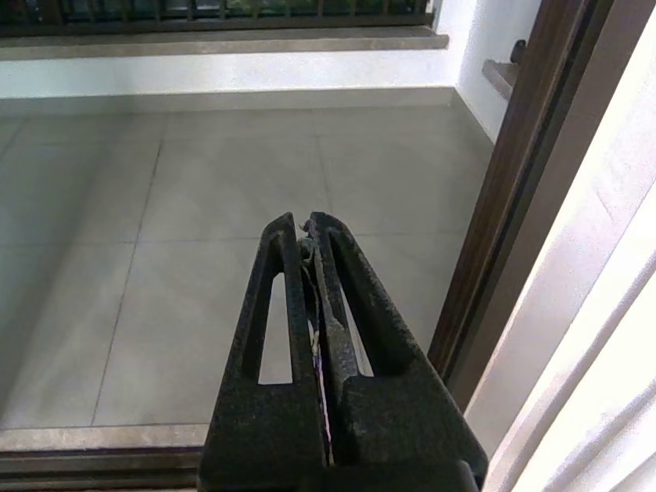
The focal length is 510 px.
Give the 3D distance separating the floor track at pixel (74,461) and pixel (68,469).
Answer: about 18 mm
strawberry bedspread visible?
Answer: no
